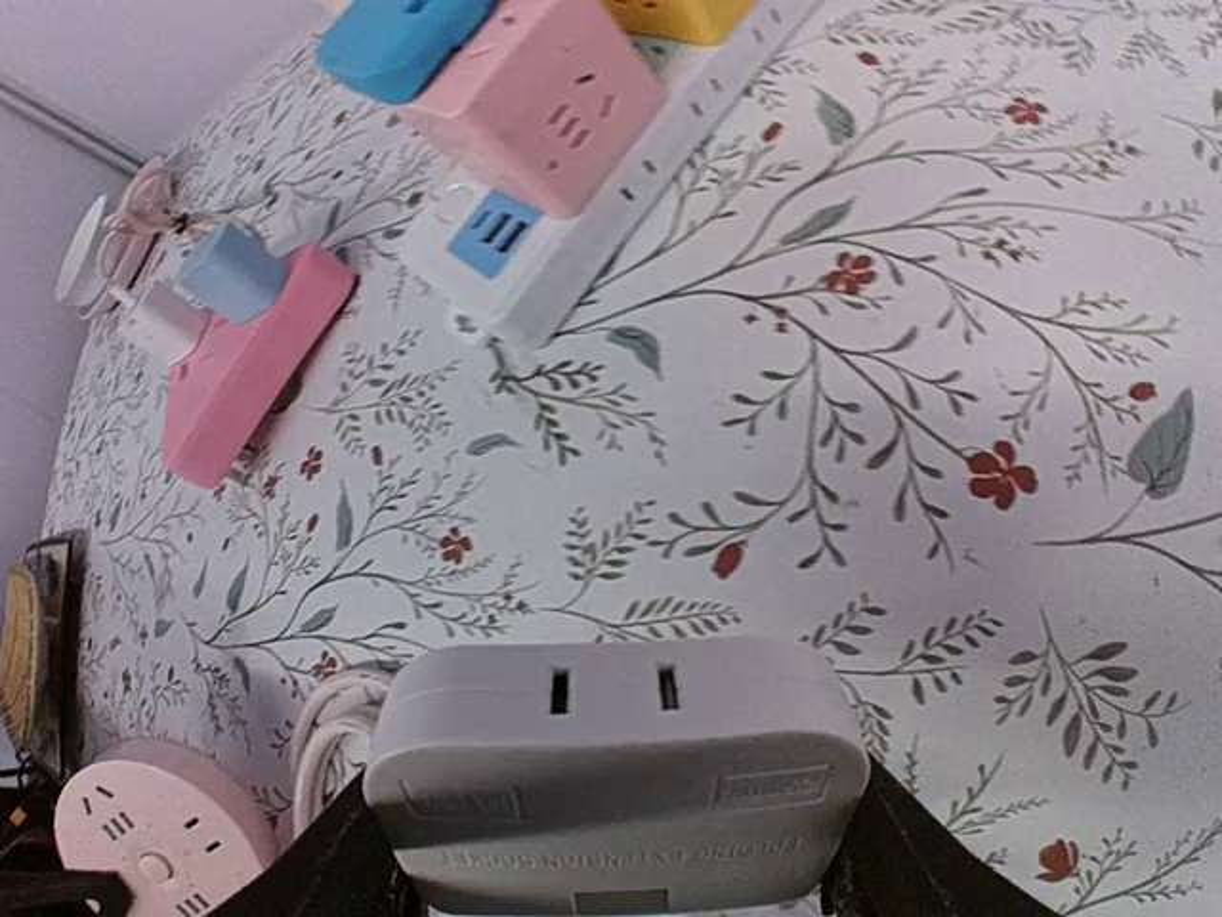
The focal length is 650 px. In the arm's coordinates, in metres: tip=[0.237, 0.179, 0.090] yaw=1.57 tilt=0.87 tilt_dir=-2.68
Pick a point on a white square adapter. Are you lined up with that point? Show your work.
White square adapter: pixel (625, 778)
Going straight down, the gripper lands at: (623, 788)
Gap right in the picture ≈ 0.015 m
Gap up in the picture ≈ 0.007 m
Picture right, in the arm's axes = (cos(yaw), sin(yaw)) = (cos(1.57), sin(1.57)) = (0.001, 1.000)
Picture up, in the arm's axes = (-sin(yaw), cos(yaw)) = (-1.000, 0.001)
Move = gap right × picture right + gap up × picture up = 0.015 × (0.001, 1.000) + 0.007 × (-1.000, 0.001) = (-0.007, 0.015) m
Goal = tip + move = (0.237, 0.179) + (-0.007, 0.015) = (0.230, 0.194) m
Length of the move = √((-0.007)² + 0.015²) = 0.017 m
Lined up (within 0.02 m)? 0.017 < 0.02, so yes
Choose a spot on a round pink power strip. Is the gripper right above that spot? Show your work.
Round pink power strip: pixel (155, 812)
Going straight down, the gripper lands at: (623, 788)
Gap right in the picture ≈ -0.209 m
Gap up in the picture ≈ -0.051 m
Picture right, in the arm's axes = (cos(yaw), sin(yaw)) = (cos(1.57), sin(1.57)) = (0.001, 1.000)
Picture up, in the arm's axes = (-sin(yaw), cos(yaw)) = (-1.000, 0.001)
Move = gap right × picture right + gap up × picture up = -0.209 × (0.001, 1.000) + (-0.051) × (-1.000, 0.001) = (0.051, -0.209) m
Goal = tip + move = (0.237, 0.179) + (0.051, -0.209) = (0.288, -0.030) m
Length of the move = √(0.051² + (-0.209)²) = 0.215 m
Lined up (within 0.02 m)? 0.215 ≥ 0.02, so no
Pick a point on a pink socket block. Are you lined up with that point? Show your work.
Pink socket block: pixel (548, 94)
Going straight down, the gripper lands at: (623, 788)
Gap right in the picture ≈ -0.025 m
Gap up in the picture ≈ 0.171 m
Picture right, in the arm's axes = (cos(yaw), sin(yaw)) = (cos(1.57), sin(1.57)) = (0.001, 1.000)
Picture up, in the arm's axes = (-sin(yaw), cos(yaw)) = (-1.000, 0.001)
Move = gap right × picture right + gap up × picture up = -0.025 × (0.001, 1.000) + 0.171 × (-1.000, 0.001) = (-0.171, -0.025) m
Goal = tip + move = (0.237, 0.179) + (-0.171, -0.025) = (0.066, 0.154) m
Length of the move = √((-0.171)² + (-0.025)²) = 0.173 m
Lined up (within 0.02 m)? 0.173 ≥ 0.02, so no
